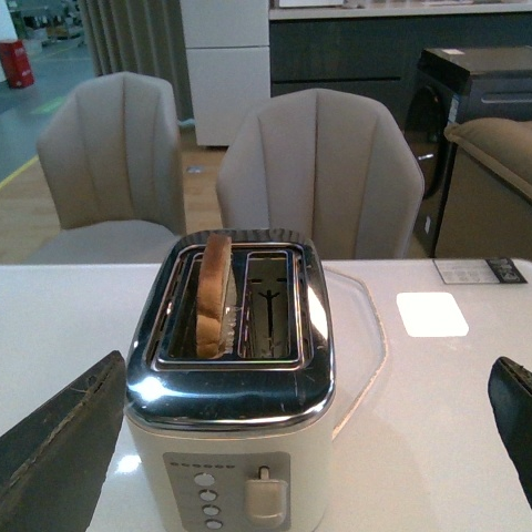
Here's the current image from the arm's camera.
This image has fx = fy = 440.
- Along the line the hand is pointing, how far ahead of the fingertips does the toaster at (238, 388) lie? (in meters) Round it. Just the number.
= 0.14
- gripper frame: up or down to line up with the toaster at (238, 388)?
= down
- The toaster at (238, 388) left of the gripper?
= yes
